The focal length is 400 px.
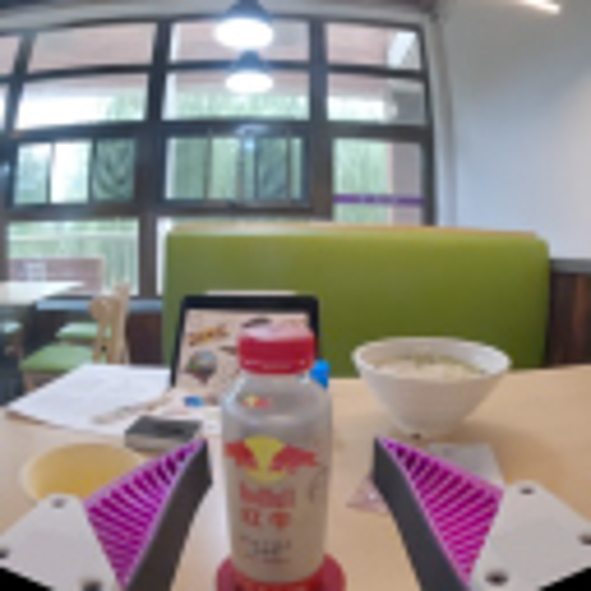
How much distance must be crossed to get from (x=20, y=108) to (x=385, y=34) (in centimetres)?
330.1

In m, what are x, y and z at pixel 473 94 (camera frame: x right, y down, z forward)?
(1.253, -1.412, 2.389)

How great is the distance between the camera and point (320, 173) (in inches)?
121.55

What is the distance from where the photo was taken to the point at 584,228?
1.429 metres

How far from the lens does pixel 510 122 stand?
6.484ft

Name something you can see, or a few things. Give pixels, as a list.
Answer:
- clear plastic bottle (279, 468)
- white bowl (431, 380)
- yellow dish (80, 468)

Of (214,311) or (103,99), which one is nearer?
(214,311)

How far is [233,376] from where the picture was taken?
0.642m

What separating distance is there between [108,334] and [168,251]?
0.847 meters

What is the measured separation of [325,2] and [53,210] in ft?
9.213

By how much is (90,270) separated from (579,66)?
341.9 cm

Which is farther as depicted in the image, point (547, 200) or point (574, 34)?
point (547, 200)

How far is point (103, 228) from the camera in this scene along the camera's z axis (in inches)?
112.32

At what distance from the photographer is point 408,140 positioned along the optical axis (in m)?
3.150

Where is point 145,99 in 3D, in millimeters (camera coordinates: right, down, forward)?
(-1209, -1570, 2807)

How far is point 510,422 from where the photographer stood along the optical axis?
440 millimetres

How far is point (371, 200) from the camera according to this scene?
3.175 m

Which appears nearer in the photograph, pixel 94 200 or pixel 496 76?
pixel 496 76
